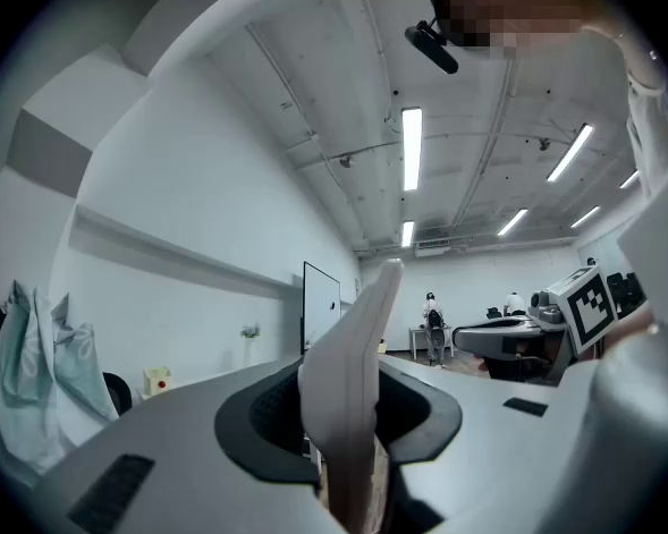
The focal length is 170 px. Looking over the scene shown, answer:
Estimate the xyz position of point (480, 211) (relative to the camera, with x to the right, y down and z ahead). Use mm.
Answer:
(3822, -1454, 3539)

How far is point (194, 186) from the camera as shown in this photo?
839 millimetres

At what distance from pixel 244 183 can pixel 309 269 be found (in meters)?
1.100

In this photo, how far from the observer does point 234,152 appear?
116.6 centimetres

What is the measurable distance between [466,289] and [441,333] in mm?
2425

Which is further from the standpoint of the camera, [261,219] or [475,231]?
[475,231]

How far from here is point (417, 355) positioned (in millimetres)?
4206

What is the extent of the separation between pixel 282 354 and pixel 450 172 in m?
3.927

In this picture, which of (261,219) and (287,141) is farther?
(287,141)

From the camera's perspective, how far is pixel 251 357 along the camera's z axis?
1.053 metres

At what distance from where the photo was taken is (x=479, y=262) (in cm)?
462.3

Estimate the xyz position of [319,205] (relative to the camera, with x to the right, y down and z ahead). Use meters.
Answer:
(-0.272, -1.135, 3.039)

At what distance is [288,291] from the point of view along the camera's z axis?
2.041 m

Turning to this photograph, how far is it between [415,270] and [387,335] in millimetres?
2316

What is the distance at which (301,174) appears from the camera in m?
2.447

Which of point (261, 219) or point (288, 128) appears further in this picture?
point (288, 128)

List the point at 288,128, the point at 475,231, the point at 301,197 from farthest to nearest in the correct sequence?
the point at 475,231, the point at 301,197, the point at 288,128

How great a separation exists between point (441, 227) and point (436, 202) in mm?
1337

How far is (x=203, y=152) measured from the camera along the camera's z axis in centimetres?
88.1

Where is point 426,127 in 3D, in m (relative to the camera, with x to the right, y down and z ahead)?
(1.272, -1.911, 1.772)

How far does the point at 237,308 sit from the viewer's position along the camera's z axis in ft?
4.192

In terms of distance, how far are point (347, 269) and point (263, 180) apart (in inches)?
121.94

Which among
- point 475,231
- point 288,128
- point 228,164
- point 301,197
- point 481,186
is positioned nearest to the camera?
point 228,164
